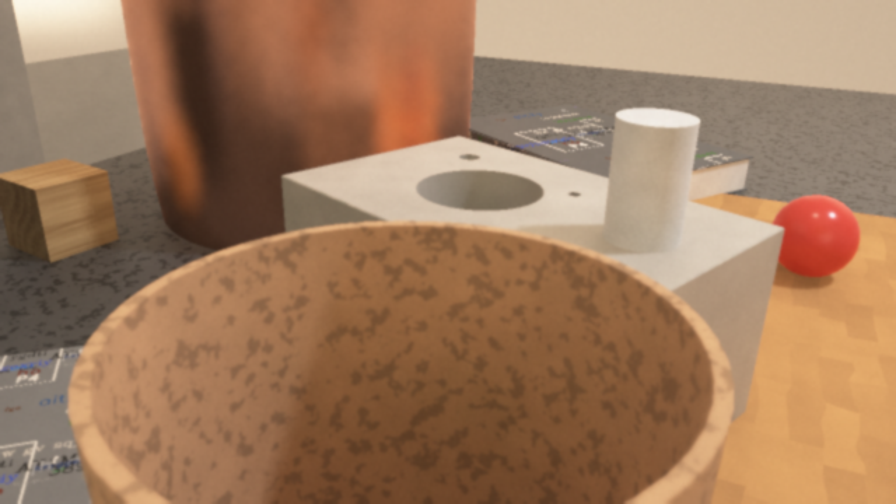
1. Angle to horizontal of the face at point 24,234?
about 90°
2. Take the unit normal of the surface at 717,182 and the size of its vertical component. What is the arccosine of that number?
about 90°
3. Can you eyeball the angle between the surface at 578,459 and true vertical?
about 6°
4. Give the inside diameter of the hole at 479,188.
about 49 mm
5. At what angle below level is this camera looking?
about 23°
